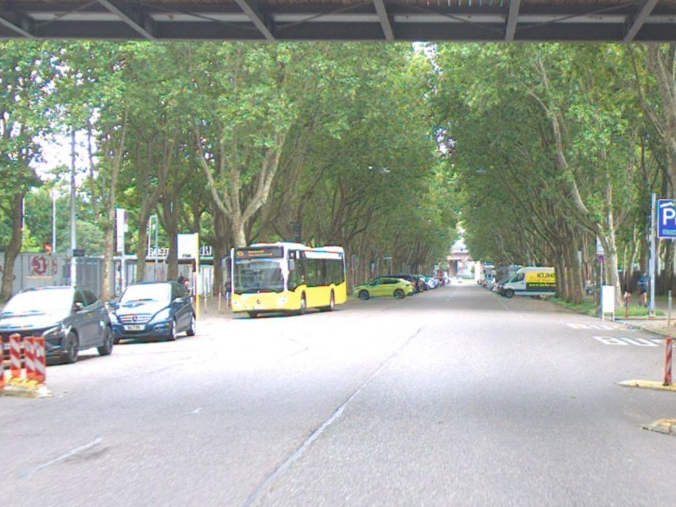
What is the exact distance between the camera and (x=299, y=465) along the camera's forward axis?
11080mm

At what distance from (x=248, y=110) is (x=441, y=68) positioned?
16.6 metres

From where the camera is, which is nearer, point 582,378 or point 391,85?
point 582,378

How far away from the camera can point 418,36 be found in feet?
62.3

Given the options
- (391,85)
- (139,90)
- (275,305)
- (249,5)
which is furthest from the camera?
(391,85)

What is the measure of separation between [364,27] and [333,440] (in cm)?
808

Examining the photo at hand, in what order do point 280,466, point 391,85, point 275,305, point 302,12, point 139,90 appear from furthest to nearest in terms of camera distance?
point 391,85
point 139,90
point 275,305
point 302,12
point 280,466

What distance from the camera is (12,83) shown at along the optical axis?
64526mm

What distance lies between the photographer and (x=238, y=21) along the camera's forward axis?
19036 millimetres

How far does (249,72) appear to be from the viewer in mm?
66231

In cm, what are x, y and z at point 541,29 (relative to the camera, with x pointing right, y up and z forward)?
(293, 308, 1882)

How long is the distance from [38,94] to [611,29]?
47.9 meters

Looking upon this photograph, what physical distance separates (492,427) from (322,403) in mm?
3044

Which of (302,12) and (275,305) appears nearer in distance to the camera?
(302,12)

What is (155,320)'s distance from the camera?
36139 mm

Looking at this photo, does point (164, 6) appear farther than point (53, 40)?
No

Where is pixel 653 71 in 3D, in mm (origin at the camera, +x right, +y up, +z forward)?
(10626, 5887, 43655)

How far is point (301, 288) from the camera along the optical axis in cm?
5842

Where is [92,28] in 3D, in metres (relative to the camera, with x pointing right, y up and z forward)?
(-3.49, 3.07, 19.48)

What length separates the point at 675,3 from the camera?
1710 centimetres

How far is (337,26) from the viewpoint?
19127 mm

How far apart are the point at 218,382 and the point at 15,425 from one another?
18.3 ft

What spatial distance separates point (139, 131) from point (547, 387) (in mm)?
57760
